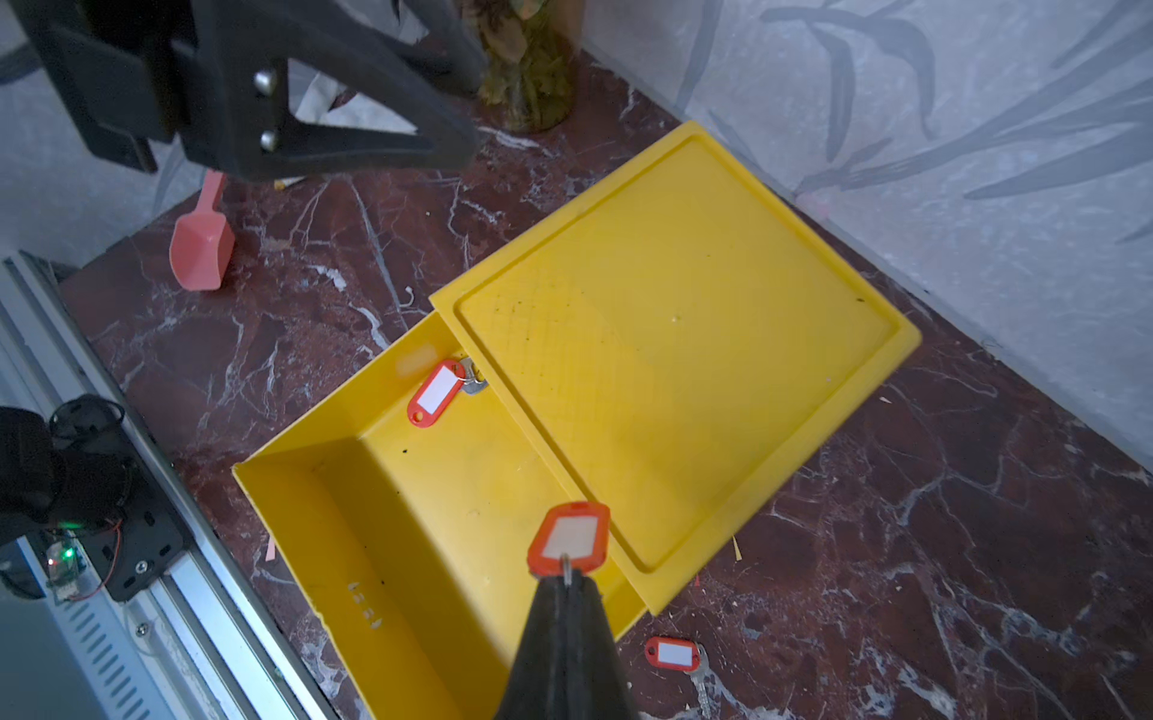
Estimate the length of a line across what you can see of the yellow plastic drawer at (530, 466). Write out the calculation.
Actual size ≈ 32.3 cm
Opposite edges: (331, 640), (808, 226)
Size in the image = √((808 − 331)² + (640 − 226)²) = 632 px
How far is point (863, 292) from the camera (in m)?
0.231
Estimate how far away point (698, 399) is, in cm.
21.3
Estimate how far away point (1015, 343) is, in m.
0.475
